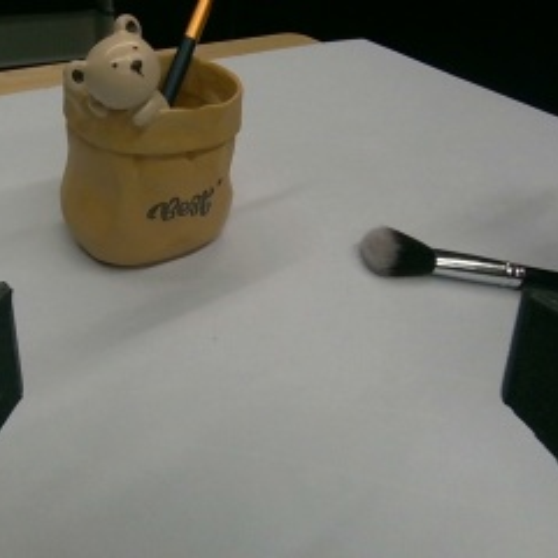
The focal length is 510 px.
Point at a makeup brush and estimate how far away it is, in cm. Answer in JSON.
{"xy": [398, 256], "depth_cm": 25.2}
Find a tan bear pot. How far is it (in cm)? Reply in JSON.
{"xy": [145, 180], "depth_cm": 21.1}
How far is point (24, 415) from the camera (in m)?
0.177
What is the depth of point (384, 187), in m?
0.330
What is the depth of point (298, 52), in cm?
53.3
